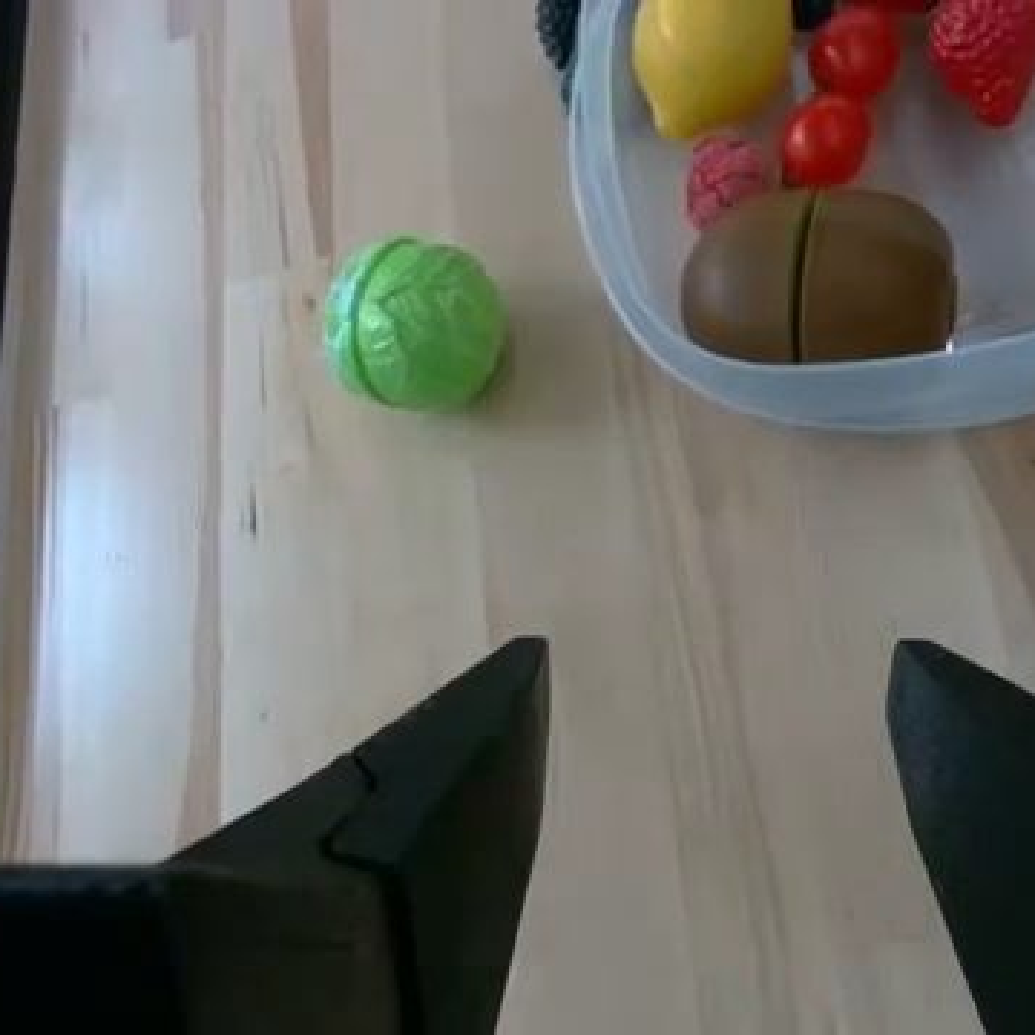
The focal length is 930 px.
the kiwi at x=820, y=280 size along longest axis: 6.3 centimetres.
the green ball at x=418, y=320 compared to the kiwi at x=820, y=280, nearer: The kiwi.
object width the green ball at x=418, y=320: 4.9 centimetres.
depth reading for the lemon at x=708, y=58: 24.1 centimetres.
